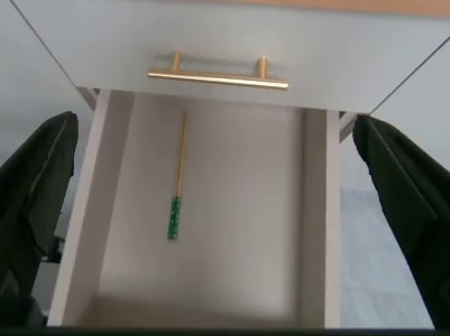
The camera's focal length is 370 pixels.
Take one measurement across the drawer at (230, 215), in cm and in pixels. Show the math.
Real span ≈ 36.5 cm
Edge pixels: (73, 207), (339, 221)
Span in the image = √((339 − 73)² + (221 − 207)²) = 266 px
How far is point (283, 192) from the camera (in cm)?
64.1
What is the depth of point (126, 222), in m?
0.628
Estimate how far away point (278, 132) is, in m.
0.671
